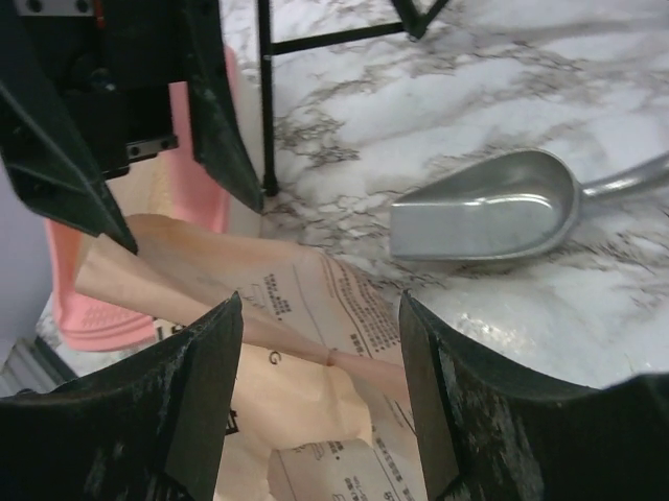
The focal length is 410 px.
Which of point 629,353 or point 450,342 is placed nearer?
point 450,342

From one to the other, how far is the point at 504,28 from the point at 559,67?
0.248 ft

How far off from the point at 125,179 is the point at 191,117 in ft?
1.39

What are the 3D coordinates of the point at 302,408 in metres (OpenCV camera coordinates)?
(-0.018, 0.081, 0.213)

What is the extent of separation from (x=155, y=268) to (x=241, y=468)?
108mm

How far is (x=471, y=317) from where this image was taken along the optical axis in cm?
31.0

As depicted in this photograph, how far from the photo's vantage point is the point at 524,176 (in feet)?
0.99

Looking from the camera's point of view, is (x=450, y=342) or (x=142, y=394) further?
(x=450, y=342)

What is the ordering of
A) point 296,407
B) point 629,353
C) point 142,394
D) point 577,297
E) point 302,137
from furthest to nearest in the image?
point 302,137
point 577,297
point 629,353
point 296,407
point 142,394

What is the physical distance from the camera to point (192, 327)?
0.11m

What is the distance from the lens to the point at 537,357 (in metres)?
0.28

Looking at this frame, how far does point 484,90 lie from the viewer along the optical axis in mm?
370

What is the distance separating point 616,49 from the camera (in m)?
0.32

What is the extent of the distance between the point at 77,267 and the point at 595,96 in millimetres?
579

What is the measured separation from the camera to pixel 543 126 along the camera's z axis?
0.33 m

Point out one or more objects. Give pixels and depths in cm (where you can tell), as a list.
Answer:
- litter box (95, 308): 44.0 cm
- scoop (486, 209): 33.0 cm
- bag (303, 297)

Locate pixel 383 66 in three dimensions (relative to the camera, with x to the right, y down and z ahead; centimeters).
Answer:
(5.1, -20.6, 45.1)

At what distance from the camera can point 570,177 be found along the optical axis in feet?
0.87
